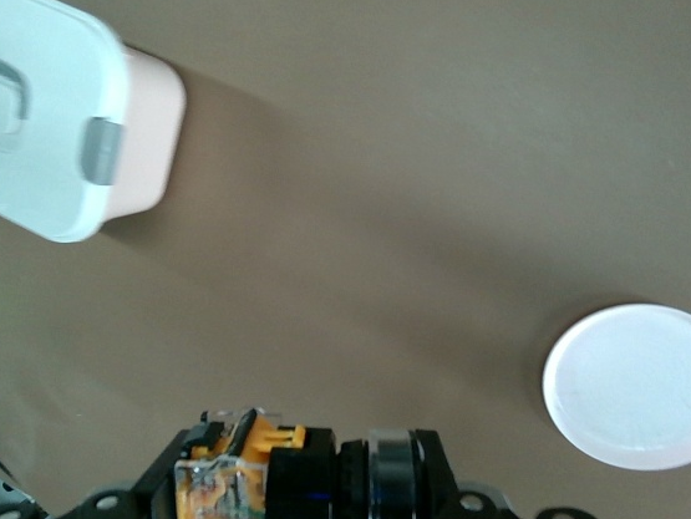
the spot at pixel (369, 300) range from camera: 23.4 inches
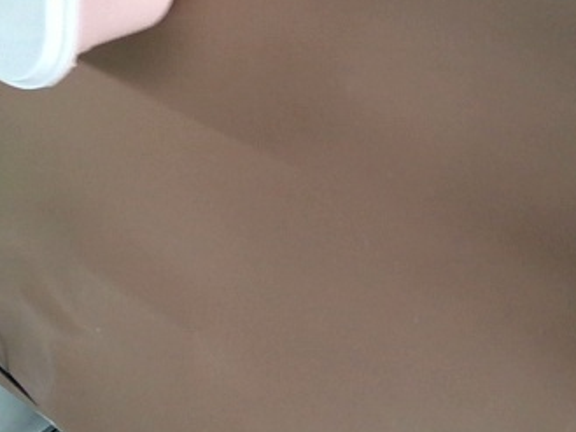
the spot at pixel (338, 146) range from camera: 21.6 inches
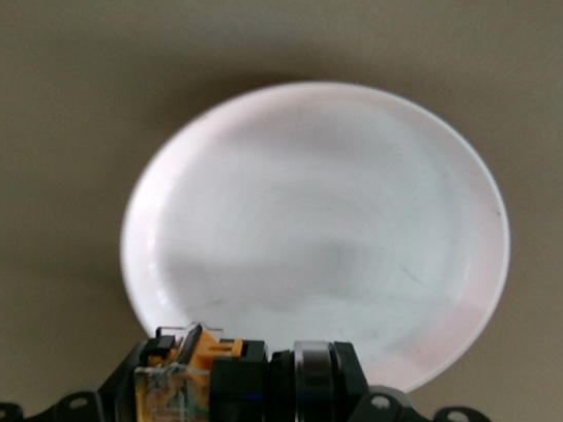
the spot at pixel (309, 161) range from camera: 7.3 inches
